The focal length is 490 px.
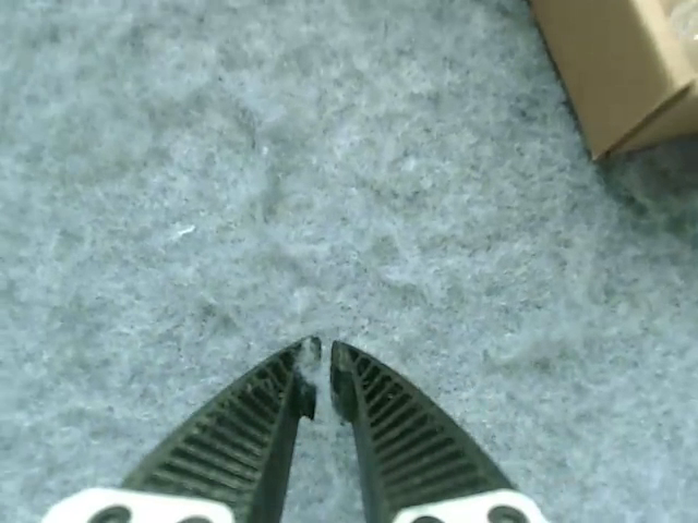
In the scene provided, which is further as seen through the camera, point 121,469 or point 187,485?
point 121,469

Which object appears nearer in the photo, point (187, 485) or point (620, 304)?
point (187, 485)

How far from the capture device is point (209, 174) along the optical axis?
0.14 meters

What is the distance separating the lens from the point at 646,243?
0.14 meters

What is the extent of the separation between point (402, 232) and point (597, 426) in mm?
72

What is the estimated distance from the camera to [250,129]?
0.479 feet

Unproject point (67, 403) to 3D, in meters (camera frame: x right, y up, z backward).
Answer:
(-0.081, -0.039, -0.136)

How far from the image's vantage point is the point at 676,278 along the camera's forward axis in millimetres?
134

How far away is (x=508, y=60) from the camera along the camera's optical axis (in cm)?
14.6

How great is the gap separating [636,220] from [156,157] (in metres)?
0.14

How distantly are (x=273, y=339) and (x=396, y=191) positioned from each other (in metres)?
0.05

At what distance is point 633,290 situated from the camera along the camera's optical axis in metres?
0.13

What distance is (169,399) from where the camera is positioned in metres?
0.14

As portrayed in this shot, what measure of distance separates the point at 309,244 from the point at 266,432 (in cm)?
5.9

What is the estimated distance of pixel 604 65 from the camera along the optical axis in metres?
0.12

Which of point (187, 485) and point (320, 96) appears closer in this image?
point (187, 485)

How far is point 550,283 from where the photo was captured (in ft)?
0.45

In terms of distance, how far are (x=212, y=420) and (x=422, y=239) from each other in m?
0.07

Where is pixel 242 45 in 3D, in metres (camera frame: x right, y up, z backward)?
(-0.036, 0.066, -0.150)

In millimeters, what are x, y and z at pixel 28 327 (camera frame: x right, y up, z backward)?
(-94, -18, -139)

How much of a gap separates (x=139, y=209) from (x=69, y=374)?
0.163 ft
